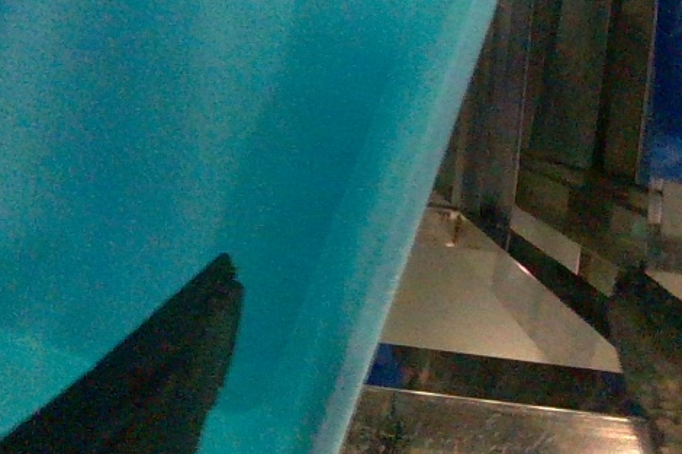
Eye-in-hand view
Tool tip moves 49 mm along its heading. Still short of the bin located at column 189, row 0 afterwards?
Yes.
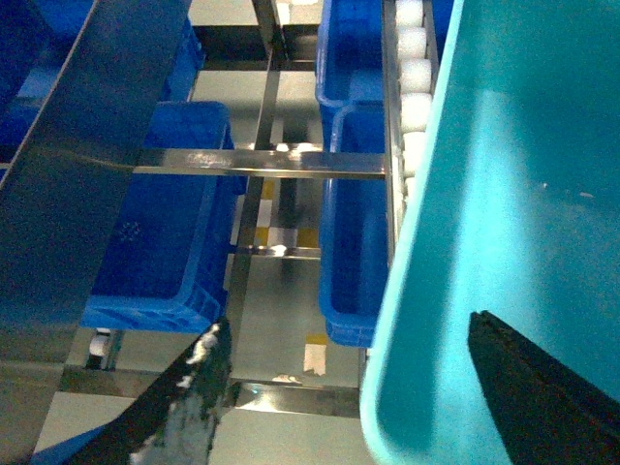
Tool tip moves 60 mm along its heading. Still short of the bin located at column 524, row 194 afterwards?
Yes.
